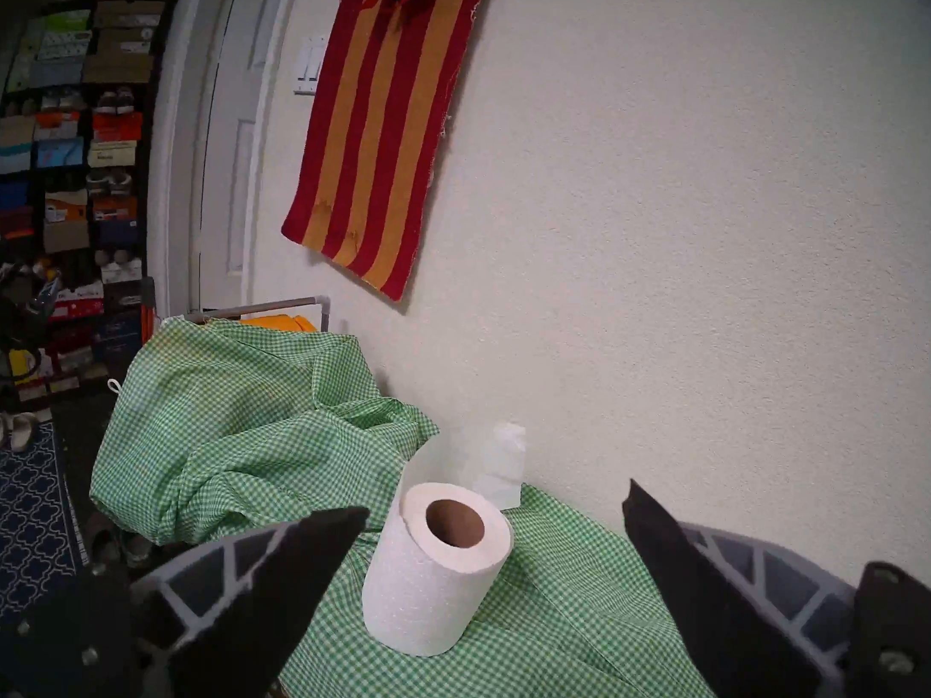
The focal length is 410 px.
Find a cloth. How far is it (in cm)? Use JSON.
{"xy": [394, 55], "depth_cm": 55.8}
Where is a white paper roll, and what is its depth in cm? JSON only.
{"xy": [405, 592], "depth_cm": 27.3}
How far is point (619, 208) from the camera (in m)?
0.43
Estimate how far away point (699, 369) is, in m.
0.42
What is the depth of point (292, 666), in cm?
29.9
